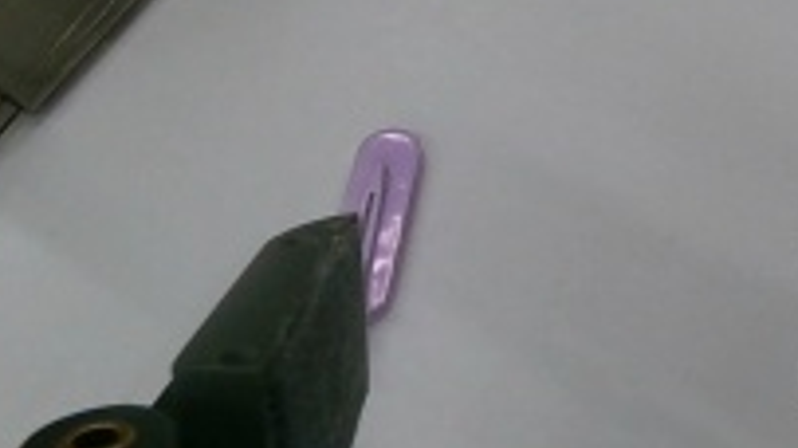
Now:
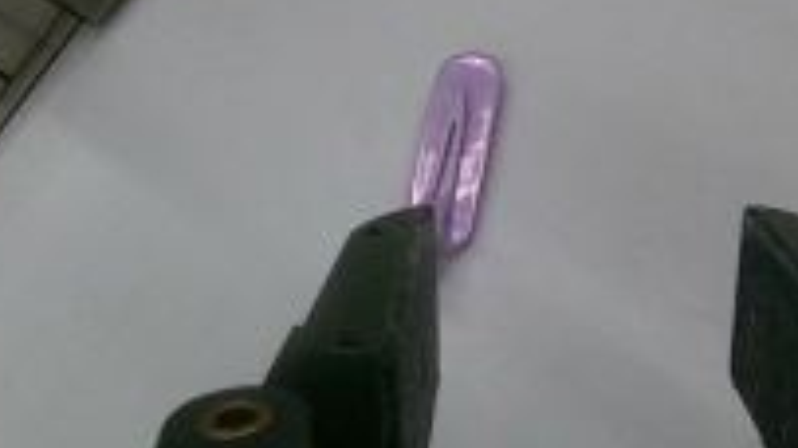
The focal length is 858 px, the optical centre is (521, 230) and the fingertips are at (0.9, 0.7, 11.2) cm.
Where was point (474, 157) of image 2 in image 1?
[393, 228]
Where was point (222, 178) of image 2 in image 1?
[146, 255]
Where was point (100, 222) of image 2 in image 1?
[23, 301]
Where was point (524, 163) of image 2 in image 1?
[444, 232]
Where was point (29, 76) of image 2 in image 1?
out of view
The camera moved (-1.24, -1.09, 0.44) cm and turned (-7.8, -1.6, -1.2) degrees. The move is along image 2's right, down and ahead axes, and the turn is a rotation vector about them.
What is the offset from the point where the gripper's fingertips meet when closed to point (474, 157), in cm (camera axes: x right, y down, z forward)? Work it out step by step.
In image 1: (393, 228)
Lens distortion: small
Corrected for the turn = (393, 228) rotated by (7.8, 1.6, 1.2) degrees = (418, 108)
Shift in x = 418 - 474 = -56 px
Pixels from centre = 418 - 521 = -103 px
Depth = (focal length × move right - pixels from centre × move ahead) / shift = (858 × (-1.24) - (-103) × 0.44) / (-56) = (-1063.92 - (-45.32)) / (-56) = -1018.6 / (-56) = 18.2 cm
Right of the camera = (x - centre x) × depth / focal length = (474 - 521) × 18.2 / 858 = -1.0 cm
Down from the camera = (y - centre y) × depth / focal length = (157 - 230) × 18.2 / 858 = -1.5 cm
Offset = (right, down, depth) - fingertips = (-1.0, -1.5, 18.2) - (0.9, 0.7, 11.2) = (-1.9, -2.2, 7.0) cm
Between the fingers? no
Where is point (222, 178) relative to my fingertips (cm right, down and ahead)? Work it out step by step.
In image 1: (146, 255)
Lens distortion: small
Corrected for the turn = (146, 255) rotated by (7.8, 1.6, 1.2) degrees = (173, 131)
Shift in x = 173 - 222 = -49 px
Pixels from centre = 173 - 521 = -348 px
Depth = (focal length × move right - pixels from centre × move ahead) / shift = (858 × (-1.24) - (-348) × 0.44) / (-49) = (-1063.92 - (-153.12)) / (-49) = -910.8 / (-49) = 18.6 cm
Right of the camera = (x - centre x) × depth / focal length = (222 - 521) × 18.6 / 858 = -6.5 cm
Down from the camera = (y - centre y) × depth / focal length = (178 - 230) × 18.6 / 858 = -1.1 cm
Offset = (right, down, depth) - fingertips = (-6.5, -1.1, 18.6) - (0.9, 0.7, 11.2) = (-7.4, -1.8, 7.4) cm
Between the fingers? no
